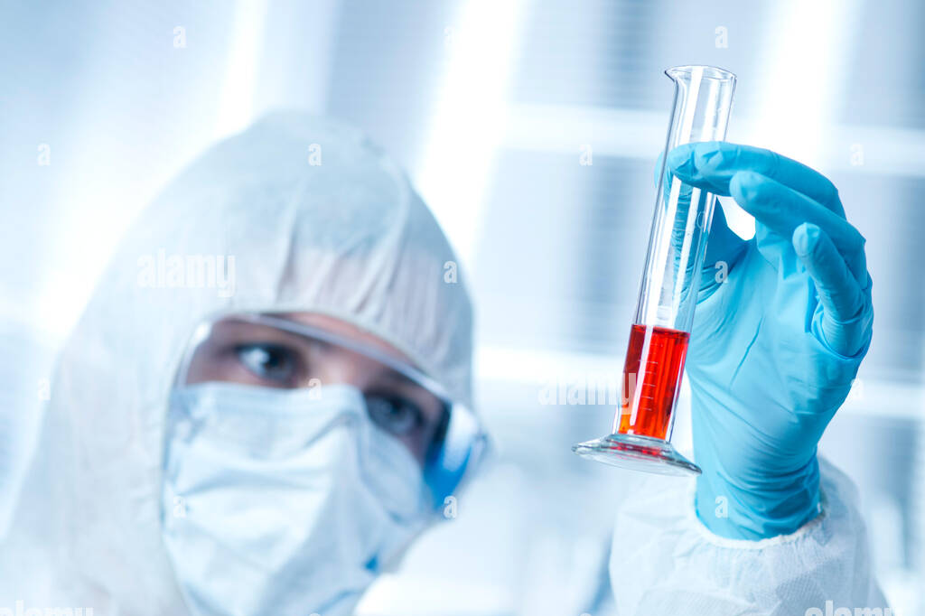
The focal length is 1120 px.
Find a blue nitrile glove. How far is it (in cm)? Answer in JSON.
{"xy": [770, 336], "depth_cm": 43.8}
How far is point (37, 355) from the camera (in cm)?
82.0
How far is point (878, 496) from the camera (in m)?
0.826
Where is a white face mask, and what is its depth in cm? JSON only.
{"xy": [282, 513], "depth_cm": 59.2}
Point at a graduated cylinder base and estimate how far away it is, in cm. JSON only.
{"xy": [637, 453], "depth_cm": 37.7}
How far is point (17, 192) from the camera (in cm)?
80.4
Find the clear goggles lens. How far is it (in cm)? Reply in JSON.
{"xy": [343, 366], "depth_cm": 62.1}
